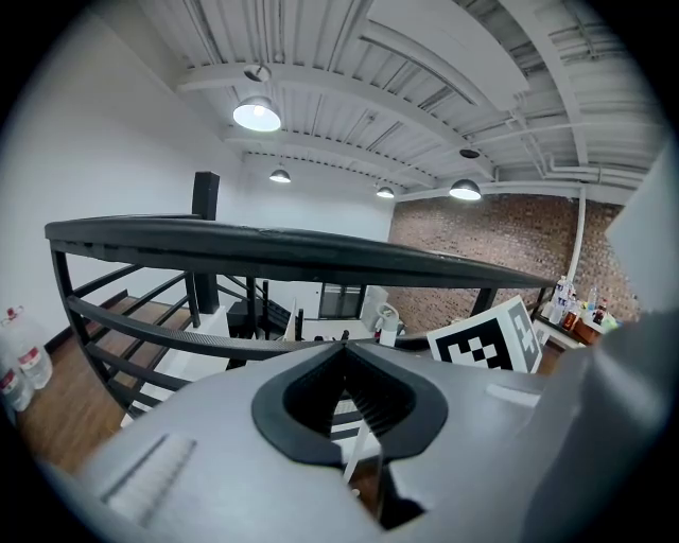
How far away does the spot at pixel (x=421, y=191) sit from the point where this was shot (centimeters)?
456.5 cm.
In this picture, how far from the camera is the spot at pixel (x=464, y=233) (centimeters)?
324.0 cm.
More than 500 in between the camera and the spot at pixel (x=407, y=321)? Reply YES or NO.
NO.
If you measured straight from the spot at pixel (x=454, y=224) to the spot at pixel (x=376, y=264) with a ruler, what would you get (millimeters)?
4462 mm.
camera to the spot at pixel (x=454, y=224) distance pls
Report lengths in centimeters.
351.0 cm.
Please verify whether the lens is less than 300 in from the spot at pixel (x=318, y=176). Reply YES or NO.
YES.
